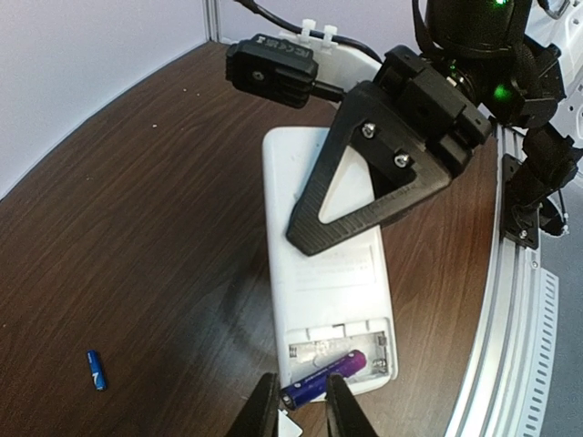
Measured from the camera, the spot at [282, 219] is 5.2 in away.
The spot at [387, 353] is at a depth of 5.1 in.
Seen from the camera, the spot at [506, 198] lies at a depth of 15.7 in.
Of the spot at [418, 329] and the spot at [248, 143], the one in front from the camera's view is the spot at [418, 329].
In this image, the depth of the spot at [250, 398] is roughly 3.0 in.
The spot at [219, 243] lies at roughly 13.2 in from the camera.
